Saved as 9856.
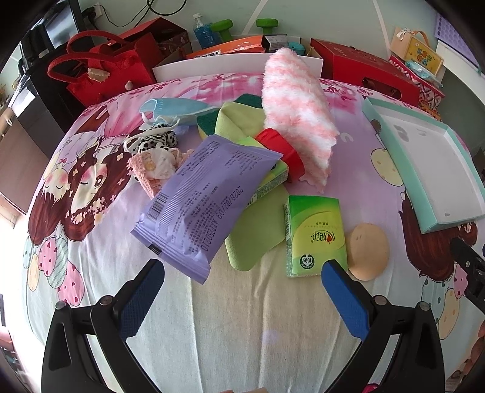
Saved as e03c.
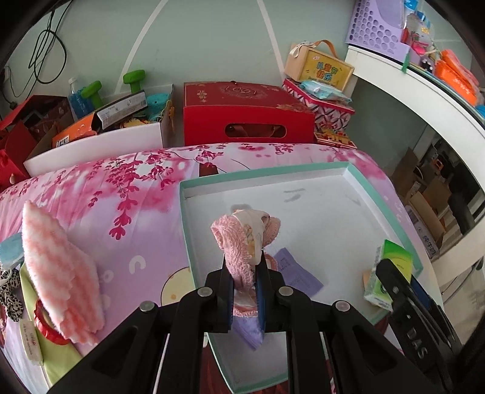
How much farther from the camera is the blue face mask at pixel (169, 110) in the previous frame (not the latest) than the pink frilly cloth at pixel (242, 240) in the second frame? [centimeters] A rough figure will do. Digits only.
9
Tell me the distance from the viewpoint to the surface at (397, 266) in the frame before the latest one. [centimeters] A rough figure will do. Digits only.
13
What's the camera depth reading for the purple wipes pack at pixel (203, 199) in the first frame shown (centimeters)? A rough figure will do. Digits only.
11
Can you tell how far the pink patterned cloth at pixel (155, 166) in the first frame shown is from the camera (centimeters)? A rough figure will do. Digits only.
12
